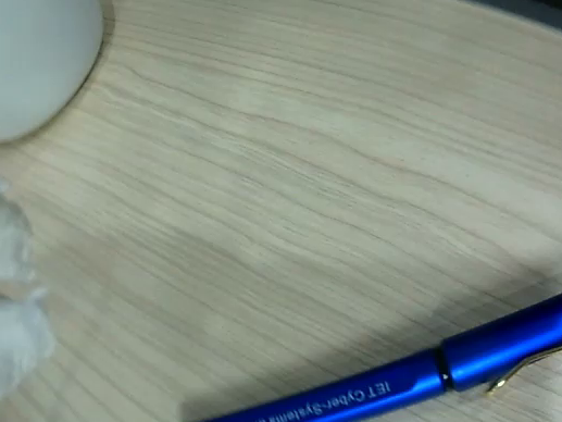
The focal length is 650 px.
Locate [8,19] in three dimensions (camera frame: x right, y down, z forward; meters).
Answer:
(-0.088, -0.062, 0.178)

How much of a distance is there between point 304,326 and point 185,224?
5.0cm

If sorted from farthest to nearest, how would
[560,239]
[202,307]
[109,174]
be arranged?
[109,174] → [202,307] → [560,239]

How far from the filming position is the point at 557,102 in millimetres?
167

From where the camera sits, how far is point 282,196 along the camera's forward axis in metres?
0.184

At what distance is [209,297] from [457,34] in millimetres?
108

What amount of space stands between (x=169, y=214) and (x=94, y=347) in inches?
1.85

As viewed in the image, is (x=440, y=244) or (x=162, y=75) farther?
(x=162, y=75)

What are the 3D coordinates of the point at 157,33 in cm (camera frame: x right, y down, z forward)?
(-4.7, -6.7, 22.9)

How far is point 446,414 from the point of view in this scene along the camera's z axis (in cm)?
14.8

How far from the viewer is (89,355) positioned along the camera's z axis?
18.6 centimetres

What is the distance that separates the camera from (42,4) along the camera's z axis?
18.9cm

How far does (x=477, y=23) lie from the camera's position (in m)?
0.186

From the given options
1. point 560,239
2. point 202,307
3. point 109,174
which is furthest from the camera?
point 109,174

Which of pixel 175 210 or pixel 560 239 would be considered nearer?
pixel 560 239

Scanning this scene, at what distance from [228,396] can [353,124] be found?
84 millimetres

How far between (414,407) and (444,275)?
3.4 cm

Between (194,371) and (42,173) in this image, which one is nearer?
(194,371)

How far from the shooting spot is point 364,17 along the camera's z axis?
0.656ft

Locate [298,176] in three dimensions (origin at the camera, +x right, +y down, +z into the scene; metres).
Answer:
(0.005, -0.010, 0.185)

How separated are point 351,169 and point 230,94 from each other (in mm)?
51

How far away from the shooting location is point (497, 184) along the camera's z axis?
16.5cm

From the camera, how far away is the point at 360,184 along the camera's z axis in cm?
17.8
